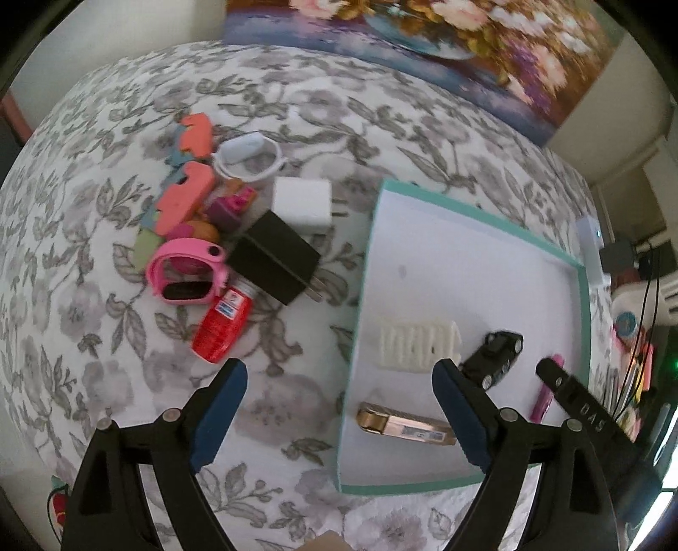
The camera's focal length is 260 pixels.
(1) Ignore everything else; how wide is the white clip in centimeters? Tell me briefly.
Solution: That'd be about 3.0 centimeters.
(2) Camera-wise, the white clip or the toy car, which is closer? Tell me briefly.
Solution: The white clip is closer.
